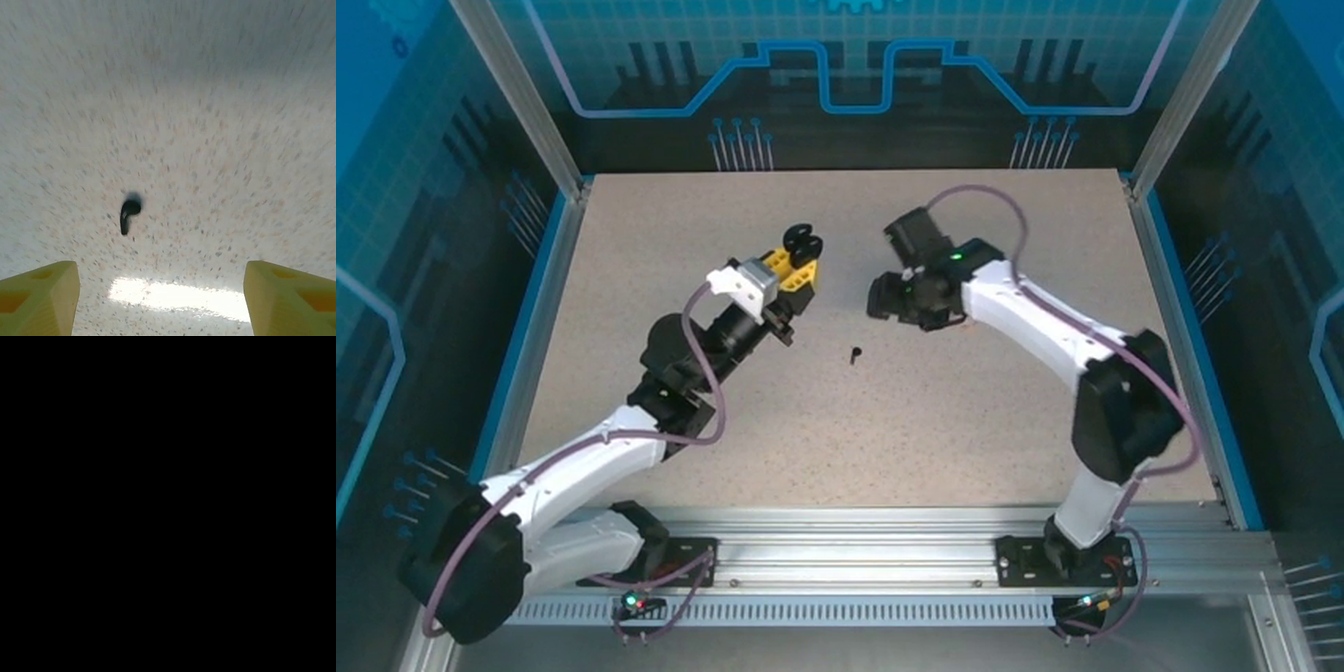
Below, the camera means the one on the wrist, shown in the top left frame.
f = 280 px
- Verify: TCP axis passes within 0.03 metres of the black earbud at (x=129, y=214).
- nope
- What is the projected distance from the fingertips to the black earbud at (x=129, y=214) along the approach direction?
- 0.120 metres.
